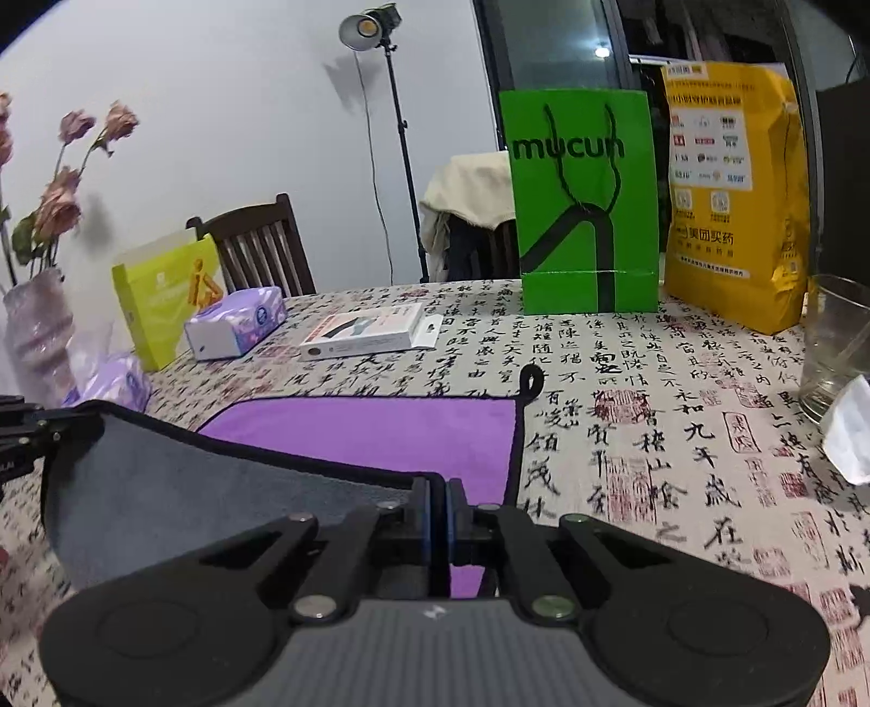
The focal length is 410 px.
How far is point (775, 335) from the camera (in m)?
0.34
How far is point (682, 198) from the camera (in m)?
0.36
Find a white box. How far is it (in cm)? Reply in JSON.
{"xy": [400, 327], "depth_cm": 43.0}
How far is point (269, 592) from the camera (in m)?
0.06
